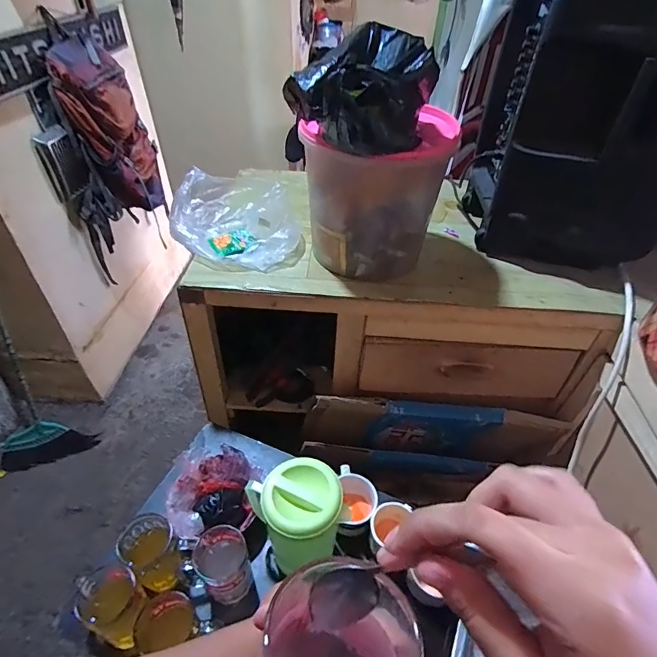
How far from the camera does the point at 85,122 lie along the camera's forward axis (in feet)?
5.17

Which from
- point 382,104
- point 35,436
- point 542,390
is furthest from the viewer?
point 35,436

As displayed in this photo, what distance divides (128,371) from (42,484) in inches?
23.62

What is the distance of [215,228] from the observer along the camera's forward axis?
890mm

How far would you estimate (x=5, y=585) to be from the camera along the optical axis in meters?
1.43

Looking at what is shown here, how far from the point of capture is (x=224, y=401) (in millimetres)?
939

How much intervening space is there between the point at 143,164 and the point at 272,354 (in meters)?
1.30

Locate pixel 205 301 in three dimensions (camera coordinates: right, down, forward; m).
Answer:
(-0.225, -0.050, 0.767)

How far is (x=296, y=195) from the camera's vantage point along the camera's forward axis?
1048 millimetres

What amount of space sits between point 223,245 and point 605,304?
0.71 m

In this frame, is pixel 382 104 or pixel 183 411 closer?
pixel 382 104

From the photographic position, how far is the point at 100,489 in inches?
63.21

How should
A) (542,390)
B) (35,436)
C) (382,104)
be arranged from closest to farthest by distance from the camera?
(382,104) < (542,390) < (35,436)

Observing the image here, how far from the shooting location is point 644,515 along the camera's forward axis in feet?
2.23

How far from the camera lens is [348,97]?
0.50 metres

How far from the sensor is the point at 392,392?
875 millimetres

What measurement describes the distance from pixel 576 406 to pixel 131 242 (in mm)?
1836

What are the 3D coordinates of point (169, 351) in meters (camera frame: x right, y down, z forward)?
(-0.805, 0.116, 2.119)

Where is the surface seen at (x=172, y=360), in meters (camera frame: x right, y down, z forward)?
(-0.770, 0.161, 2.076)

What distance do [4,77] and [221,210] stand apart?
1052 millimetres

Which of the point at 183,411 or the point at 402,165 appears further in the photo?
the point at 183,411

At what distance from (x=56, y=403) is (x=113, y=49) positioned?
1.60 meters

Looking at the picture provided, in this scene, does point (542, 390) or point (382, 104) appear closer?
point (382, 104)
